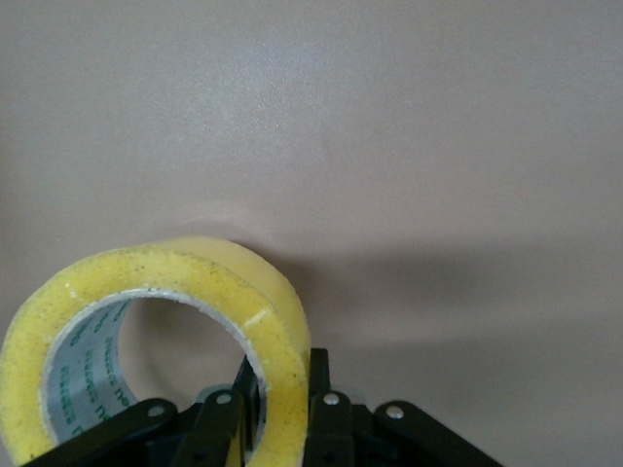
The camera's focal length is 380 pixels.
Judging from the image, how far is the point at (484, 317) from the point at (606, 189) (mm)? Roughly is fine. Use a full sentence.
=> The actual distance between the point at (484, 317) and the point at (606, 189) is close to 89 millimeters.
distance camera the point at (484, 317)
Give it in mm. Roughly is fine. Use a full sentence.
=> The image puts the point at (484, 317) at a depth of 199 millimeters.
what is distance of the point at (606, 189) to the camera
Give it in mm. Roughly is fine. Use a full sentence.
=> The distance from the camera to the point at (606, 189) comes out to 188 millimeters.
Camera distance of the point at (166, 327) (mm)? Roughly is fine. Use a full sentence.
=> The range from the camera to the point at (166, 327) is 209 millimeters.
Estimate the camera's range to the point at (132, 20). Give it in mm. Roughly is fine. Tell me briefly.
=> The point at (132, 20) sits 194 millimeters from the camera.
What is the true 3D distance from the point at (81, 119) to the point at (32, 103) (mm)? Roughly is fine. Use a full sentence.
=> The distance of the point at (81, 119) from the point at (32, 103) is about 28 millimeters.
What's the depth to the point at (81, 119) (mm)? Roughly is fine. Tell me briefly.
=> The point at (81, 119) sits 201 millimeters from the camera.
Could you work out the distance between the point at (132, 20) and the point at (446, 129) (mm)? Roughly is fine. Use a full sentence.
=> The 3D distance between the point at (132, 20) and the point at (446, 129) comes to 172 millimeters.
